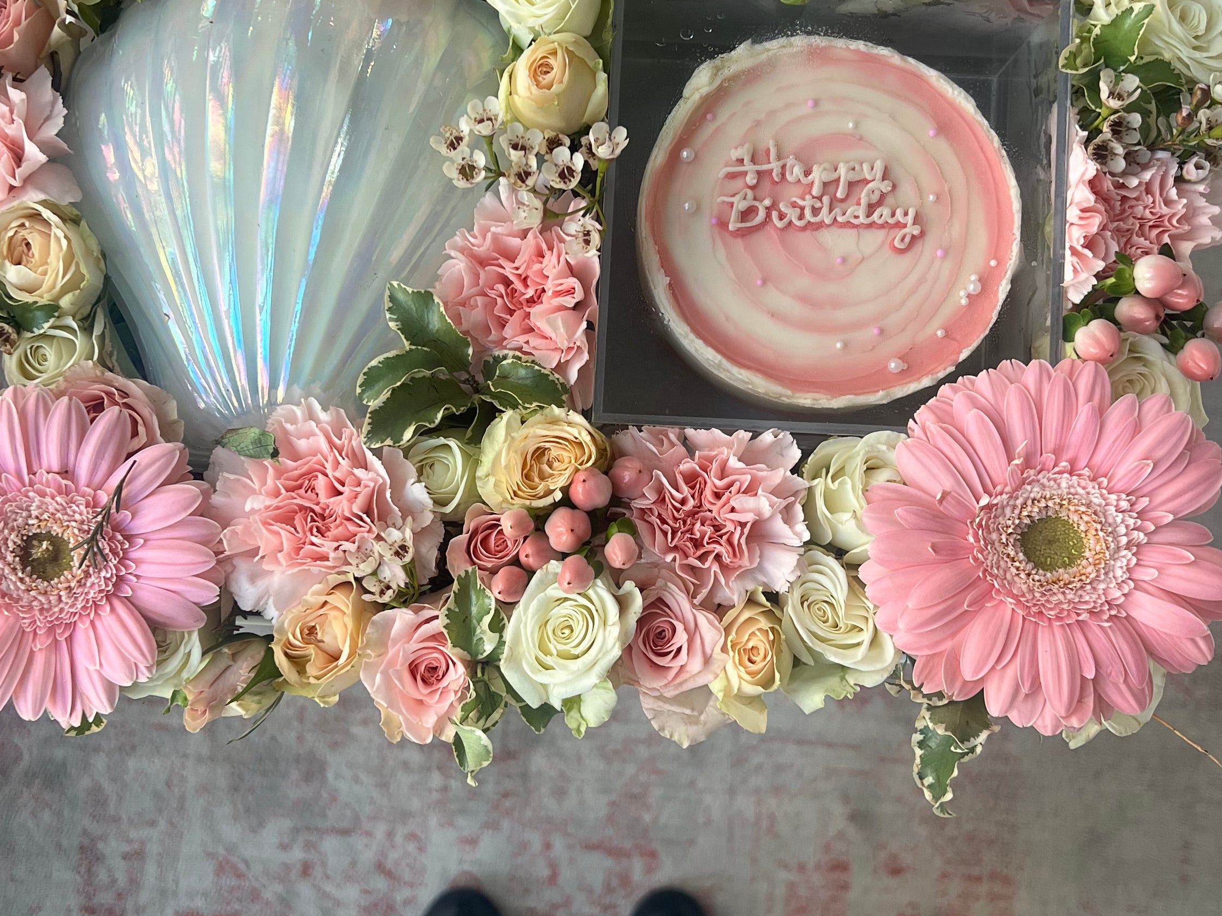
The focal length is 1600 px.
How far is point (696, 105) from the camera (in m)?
0.487
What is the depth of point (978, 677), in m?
0.434
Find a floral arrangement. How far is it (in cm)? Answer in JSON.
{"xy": [498, 350], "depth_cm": 47.9}
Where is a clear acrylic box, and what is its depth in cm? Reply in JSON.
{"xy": [861, 11], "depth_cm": 48.8}
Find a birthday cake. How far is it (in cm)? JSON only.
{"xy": [826, 223], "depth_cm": 48.8}
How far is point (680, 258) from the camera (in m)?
0.487
